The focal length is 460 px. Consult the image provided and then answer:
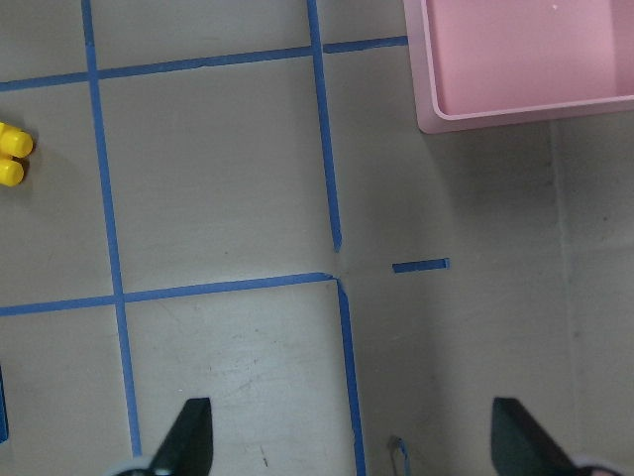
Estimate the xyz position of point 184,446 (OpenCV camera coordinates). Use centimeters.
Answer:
(-3.4, 5.3, 11.7)

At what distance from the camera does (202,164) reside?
1.619 feet

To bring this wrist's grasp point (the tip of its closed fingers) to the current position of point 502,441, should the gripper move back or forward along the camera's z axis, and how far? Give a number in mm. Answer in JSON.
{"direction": "back", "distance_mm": 23}

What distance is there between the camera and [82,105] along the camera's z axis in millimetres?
493

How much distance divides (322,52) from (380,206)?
0.577 ft

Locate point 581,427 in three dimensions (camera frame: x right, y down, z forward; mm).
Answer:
(284, 204, 497)

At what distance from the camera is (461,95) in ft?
1.587

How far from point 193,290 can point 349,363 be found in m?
0.186

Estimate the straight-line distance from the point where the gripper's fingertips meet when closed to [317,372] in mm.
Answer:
349

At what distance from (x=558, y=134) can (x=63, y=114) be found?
0.529 metres

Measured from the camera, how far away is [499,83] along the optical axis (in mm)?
483

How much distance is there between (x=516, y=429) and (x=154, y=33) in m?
0.510

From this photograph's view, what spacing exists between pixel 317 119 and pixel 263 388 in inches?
11.64

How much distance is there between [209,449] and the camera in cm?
14.3

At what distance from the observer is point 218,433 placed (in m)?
0.501

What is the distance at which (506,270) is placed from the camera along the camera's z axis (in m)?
0.493

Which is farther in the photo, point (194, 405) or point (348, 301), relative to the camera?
point (348, 301)

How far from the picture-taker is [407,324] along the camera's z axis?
1.626 feet

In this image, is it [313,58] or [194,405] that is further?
[313,58]

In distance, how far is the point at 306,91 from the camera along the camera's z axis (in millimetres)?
490

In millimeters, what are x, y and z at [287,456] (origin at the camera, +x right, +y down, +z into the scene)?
(-35, 236, 501)

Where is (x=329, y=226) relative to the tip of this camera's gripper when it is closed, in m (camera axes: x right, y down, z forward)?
(-0.002, -0.072, 0.334)

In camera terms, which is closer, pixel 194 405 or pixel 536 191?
pixel 194 405

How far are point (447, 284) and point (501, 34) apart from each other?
0.268 meters

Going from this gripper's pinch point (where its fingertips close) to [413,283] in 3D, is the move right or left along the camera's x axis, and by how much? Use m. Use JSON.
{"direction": "right", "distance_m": 0.089}
